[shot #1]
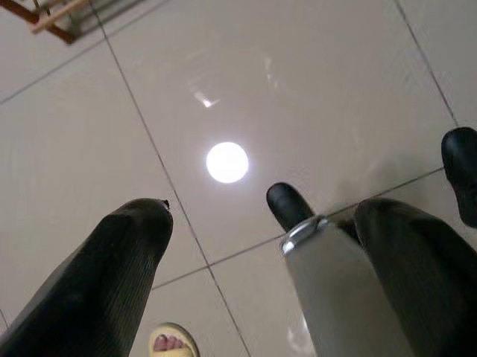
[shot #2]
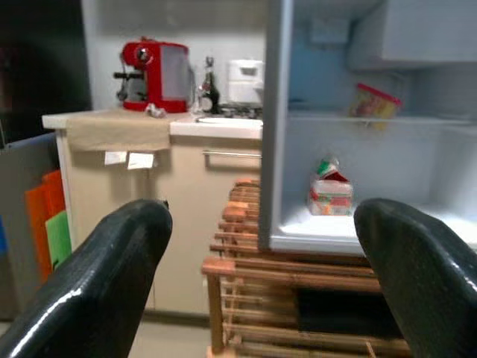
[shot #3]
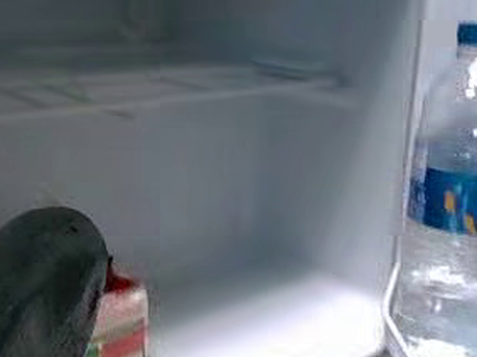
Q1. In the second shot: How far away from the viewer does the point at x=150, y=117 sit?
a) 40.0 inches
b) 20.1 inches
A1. a)

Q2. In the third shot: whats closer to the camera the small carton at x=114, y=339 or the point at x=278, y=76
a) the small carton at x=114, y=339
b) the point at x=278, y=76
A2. a)

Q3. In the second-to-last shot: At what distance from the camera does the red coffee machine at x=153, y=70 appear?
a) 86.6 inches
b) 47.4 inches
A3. b)

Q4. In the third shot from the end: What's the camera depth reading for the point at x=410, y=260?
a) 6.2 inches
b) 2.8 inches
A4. b)

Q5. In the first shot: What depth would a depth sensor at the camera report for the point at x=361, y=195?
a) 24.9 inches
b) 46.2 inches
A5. a)

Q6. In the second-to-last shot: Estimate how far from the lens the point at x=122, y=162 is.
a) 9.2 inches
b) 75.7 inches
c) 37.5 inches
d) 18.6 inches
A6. c)

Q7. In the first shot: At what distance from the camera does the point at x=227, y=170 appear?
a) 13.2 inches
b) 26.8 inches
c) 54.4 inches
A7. b)

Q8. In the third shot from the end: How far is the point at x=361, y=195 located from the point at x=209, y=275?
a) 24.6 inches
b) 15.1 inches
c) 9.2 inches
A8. b)

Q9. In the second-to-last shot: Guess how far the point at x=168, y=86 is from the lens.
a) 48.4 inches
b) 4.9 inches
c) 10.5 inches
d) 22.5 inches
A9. a)

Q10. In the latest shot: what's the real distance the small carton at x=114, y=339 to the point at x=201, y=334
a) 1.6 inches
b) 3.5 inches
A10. b)

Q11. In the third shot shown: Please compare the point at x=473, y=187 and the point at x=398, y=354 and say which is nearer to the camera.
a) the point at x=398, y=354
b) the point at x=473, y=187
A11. b)

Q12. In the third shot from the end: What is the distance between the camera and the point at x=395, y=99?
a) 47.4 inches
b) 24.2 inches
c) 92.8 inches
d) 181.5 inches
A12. b)

